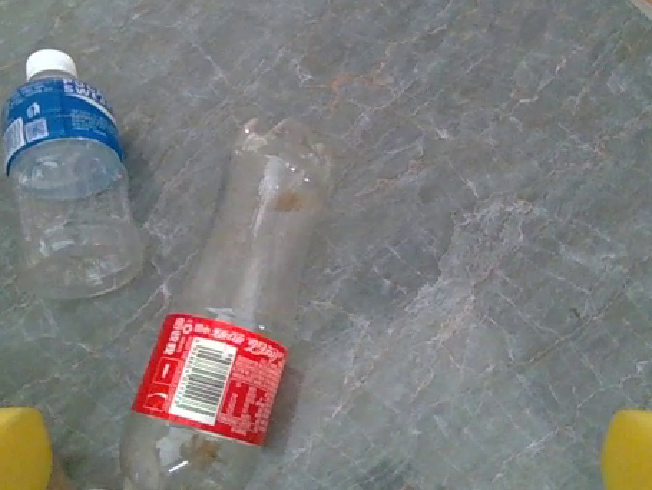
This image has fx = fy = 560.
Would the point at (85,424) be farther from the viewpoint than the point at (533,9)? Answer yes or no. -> no
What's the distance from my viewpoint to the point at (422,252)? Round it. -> About 32 cm from the camera.
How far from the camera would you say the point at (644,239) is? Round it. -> I'd estimate 31 cm.
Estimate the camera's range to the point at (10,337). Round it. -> Depth: 32 cm.
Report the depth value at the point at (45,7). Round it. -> About 43 cm from the camera.
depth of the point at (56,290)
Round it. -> Approximately 31 cm.
